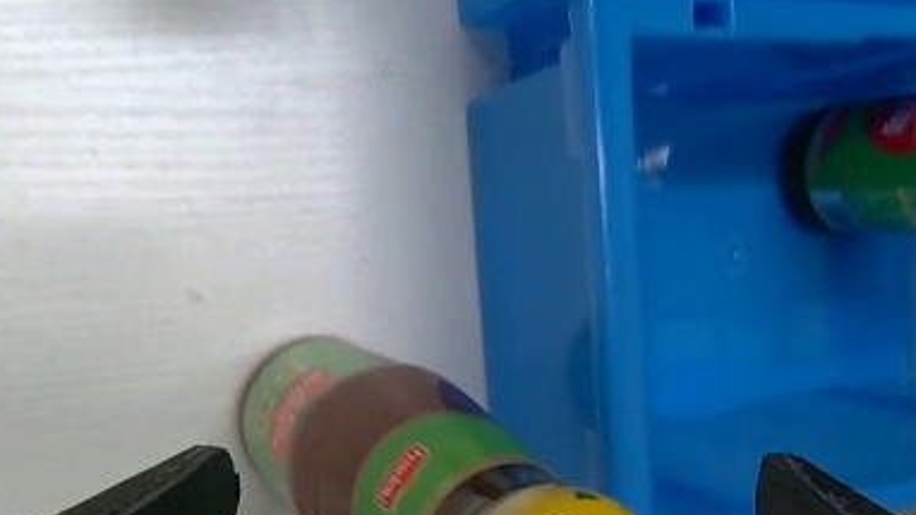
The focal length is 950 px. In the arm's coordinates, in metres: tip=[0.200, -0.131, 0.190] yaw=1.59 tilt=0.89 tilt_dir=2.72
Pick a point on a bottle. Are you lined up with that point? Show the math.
Bottle: at (404, 482)
Spot straight below the gripper: (357, 411)
Error right in the picture ≈ -0.001 m
Error up in the picture ≈ -0.010 m
Picture right, in the arm's axes = (cos(yaw), sin(yaw)) = (cos(1.59), sin(1.59)) = (-0.019, 1.000)
Picture up, in the arm's axes = (-sin(yaw), cos(yaw)) = (-1.000, -0.019)
Move = error right × picture right + error up × picture up = -0.001 × (-0.019, 1.000) + (-0.010) × (-1.000, -0.019) = (0.010, -0.001) m
New position = tip + move = (0.200, -0.131) + (0.010, -0.001) = (0.210, -0.132) m
Distance to move = √(0.010² + (-0.001)²) = 0.010 m
Lined up (within 0.02 m)? 0.010 < 0.02, so yes
